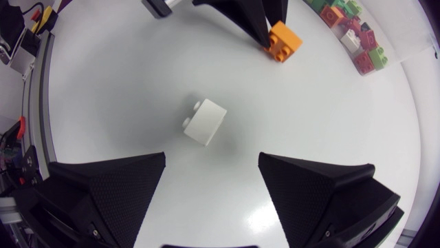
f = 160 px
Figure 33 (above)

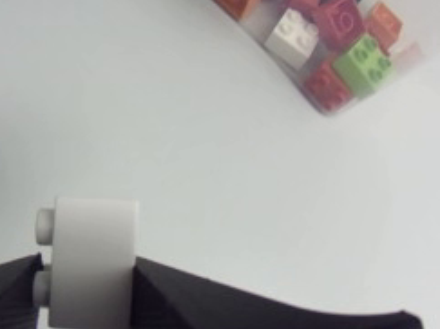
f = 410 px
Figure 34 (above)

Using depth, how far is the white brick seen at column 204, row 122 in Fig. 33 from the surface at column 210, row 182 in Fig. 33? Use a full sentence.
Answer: The white brick seen at column 204, row 122 in Fig. 33 and the surface at column 210, row 182 in Fig. 33 sit about 6.1cm from each other.
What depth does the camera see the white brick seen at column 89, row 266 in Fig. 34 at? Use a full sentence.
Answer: As far as I can tell, the white brick seen at column 89, row 266 in Fig. 34 is 8.6cm from the camera.
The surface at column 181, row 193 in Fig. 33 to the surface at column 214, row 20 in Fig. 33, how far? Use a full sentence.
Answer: distance from the surface at column 181, row 193 in Fig. 33 to the surface at column 214, row 20 in Fig. 33 is roughly 20.1cm
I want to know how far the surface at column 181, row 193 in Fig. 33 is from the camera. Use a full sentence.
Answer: The surface at column 181, row 193 in Fig. 33 is at a depth of 13.2cm.
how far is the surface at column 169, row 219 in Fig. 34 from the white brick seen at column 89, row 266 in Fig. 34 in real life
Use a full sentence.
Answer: A string stretched from the white brick seen at column 89, row 266 in Fig. 34 to the surface at column 169, row 219 in Fig. 34 would measure 15.0cm.
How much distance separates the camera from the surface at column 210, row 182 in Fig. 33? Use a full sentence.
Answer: Along the camera's viewing axis, the surface at column 210, row 182 in Fig. 33 is 13.5cm out.
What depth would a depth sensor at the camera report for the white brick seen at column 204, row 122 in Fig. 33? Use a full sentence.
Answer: The white brick seen at column 204, row 122 in Fig. 33 lies at roughly 11.5cm from the camera.
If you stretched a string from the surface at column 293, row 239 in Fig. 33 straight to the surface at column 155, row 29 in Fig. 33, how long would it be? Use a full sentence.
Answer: Going straight from the surface at column 293, row 239 in Fig. 33 to the surface at column 155, row 29 in Fig. 33 covers 23.8cm.
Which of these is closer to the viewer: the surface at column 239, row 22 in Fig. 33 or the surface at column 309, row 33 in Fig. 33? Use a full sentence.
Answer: Measured from the camera, the closer of the surface at column 239, row 22 in Fig. 33 and the surface at column 309, row 33 in Fig. 33 is the surface at column 239, row 22 in Fig. 33.
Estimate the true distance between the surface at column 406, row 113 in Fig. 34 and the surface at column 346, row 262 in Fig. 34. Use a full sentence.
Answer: From the surface at column 406, row 113 in Fig. 34 to the surface at column 346, row 262 in Fig. 34 it is 14.7cm.
